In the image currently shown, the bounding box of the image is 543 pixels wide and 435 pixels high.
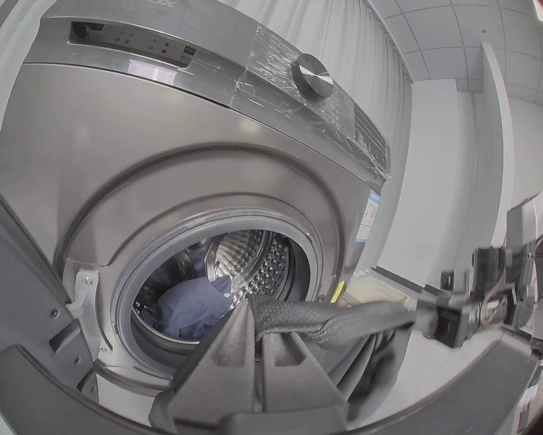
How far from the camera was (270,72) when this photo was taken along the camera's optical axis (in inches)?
5.46

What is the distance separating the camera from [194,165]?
0.146 m

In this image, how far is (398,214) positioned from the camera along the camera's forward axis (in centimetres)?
199.9

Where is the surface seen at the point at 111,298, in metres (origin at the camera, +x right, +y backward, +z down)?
(-0.157, -0.124, 0.085)

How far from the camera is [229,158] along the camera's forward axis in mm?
163

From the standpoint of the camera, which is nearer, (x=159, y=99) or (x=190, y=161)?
(x=159, y=99)

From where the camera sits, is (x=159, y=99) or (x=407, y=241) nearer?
(x=159, y=99)

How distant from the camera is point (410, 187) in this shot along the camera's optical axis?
1885 mm

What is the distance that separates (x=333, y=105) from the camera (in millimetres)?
203

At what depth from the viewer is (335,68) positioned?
33.79 inches

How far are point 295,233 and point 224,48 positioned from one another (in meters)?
0.222

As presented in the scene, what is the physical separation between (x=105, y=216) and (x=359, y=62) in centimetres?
167.3

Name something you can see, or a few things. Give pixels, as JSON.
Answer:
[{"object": "hem", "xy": [335, 320]}]

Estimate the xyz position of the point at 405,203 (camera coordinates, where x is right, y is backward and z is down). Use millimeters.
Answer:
(1702, -1932, -150)

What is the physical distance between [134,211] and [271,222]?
0.476 feet

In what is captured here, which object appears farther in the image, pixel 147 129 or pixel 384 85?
pixel 384 85

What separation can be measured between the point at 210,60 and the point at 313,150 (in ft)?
0.492

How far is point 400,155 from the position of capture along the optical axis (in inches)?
69.04
